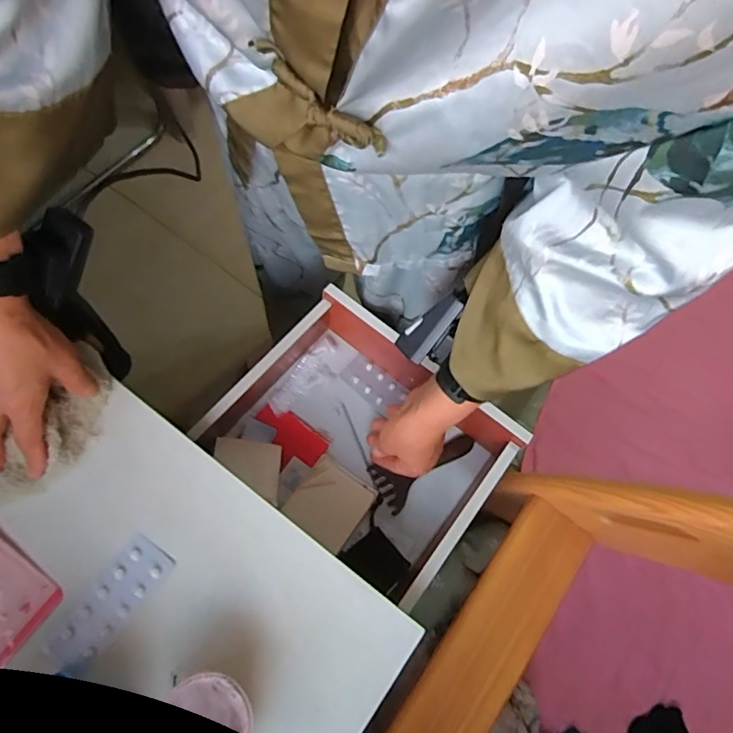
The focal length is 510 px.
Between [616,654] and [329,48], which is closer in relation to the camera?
[329,48]

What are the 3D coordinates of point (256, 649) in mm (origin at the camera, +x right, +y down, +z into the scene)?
(-91, 234, 424)

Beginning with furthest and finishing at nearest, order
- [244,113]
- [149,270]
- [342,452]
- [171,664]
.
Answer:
[149,270], [342,452], [171,664], [244,113]

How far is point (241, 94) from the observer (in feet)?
0.974

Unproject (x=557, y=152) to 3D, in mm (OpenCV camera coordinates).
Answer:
(85, -95, 227)

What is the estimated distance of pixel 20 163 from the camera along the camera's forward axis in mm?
301

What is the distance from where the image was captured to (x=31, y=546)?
43.7cm

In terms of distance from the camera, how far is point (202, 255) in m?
1.342

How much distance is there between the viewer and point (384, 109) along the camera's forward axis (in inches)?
9.87

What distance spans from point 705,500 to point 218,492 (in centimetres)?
39.2

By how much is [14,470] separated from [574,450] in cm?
70.8

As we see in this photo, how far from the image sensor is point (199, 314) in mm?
1359

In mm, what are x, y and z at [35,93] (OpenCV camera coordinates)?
(-182, -150, 281)

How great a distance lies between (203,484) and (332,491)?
14.5 cm

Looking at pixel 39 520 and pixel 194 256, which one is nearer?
pixel 39 520

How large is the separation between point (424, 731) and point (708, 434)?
65.3 cm

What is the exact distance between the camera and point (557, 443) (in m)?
0.783

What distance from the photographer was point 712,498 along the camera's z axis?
353mm

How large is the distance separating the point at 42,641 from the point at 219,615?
0.455ft

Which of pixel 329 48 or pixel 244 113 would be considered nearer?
pixel 329 48

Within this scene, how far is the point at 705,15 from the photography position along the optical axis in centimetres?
15.0

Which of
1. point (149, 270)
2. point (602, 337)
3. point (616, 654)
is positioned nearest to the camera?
point (602, 337)

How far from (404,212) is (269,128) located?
0.122m
